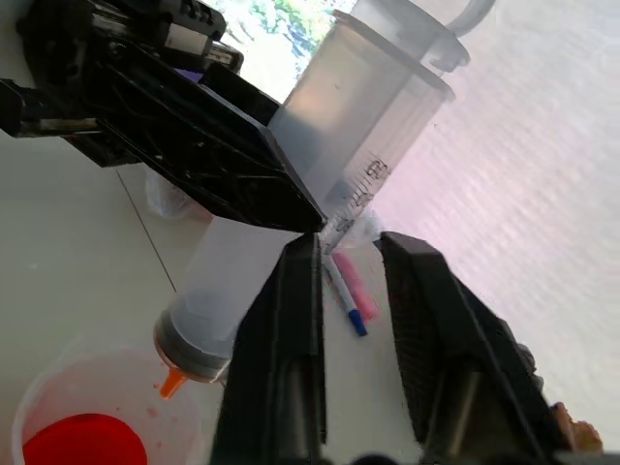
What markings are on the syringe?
It has a printed scale with dark numbers and lines along its barrel.
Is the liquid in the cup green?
No, the liquid in the cup is red.
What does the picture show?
Black robotic gripper parts surround a large syringe tilted over a pale table, with its orange tip near a translucent cup of red liquid.
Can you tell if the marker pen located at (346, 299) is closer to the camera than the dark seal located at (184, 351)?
no
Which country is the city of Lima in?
Peru
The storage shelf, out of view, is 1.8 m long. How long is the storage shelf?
The storage shelf is 1.8 m long.
